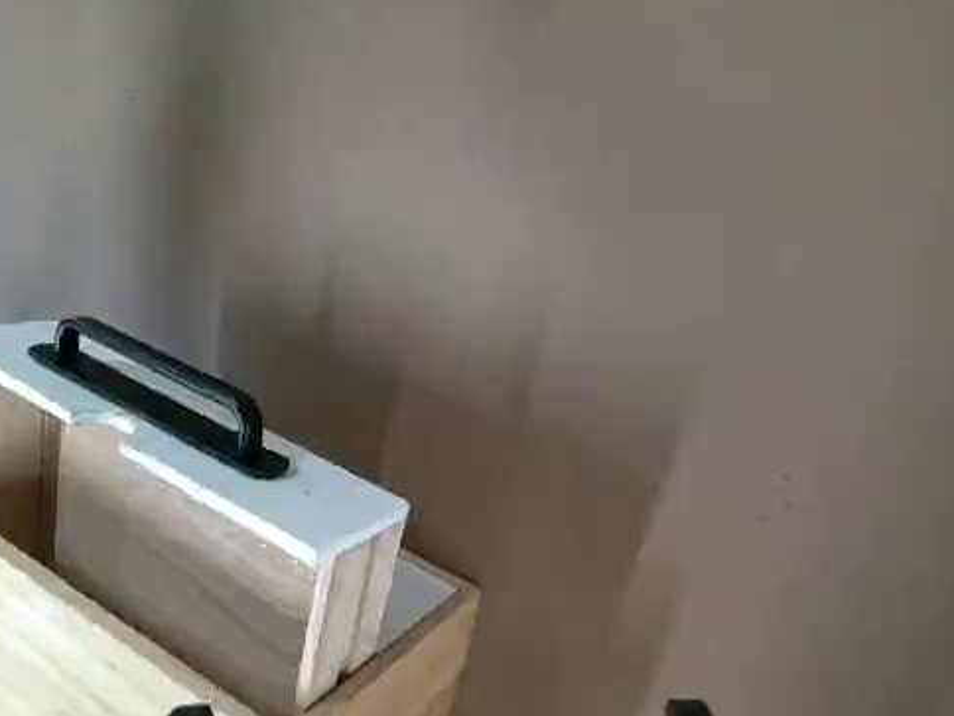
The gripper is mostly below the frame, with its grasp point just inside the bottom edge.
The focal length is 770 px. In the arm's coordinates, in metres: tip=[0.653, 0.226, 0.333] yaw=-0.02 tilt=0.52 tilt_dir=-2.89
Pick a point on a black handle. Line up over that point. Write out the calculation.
Black handle: pixel (239, 448)
Spot straight below the gripper: (754, 406)
Offset right in the picture ≈ -0.242 m
Offset up in the picture ≈ -0.016 m
Picture right, in the arm's axes = (cos(yaw), sin(yaw)) = (cos(-0.02), sin(-0.02)) = (1.000, -0.020)
Picture up, in the arm's axes = (-sin(yaw), cos(yaw)) = (0.020, 1.000)
Move = offset right · picture right + offset up · picture up = -0.242 · (1.000, -0.020) + (-0.016) · (0.020, 1.000) = (-0.242, -0.011) m
New position = tip + move = (0.653, 0.226) + (-0.242, -0.011) = (0.411, 0.215) m
Length of the move = √((-0.242)² + (-0.011)²) = 0.242 m
Lined up before moving (within 0.02 m)? 0.242 ≥ 0.02, so no
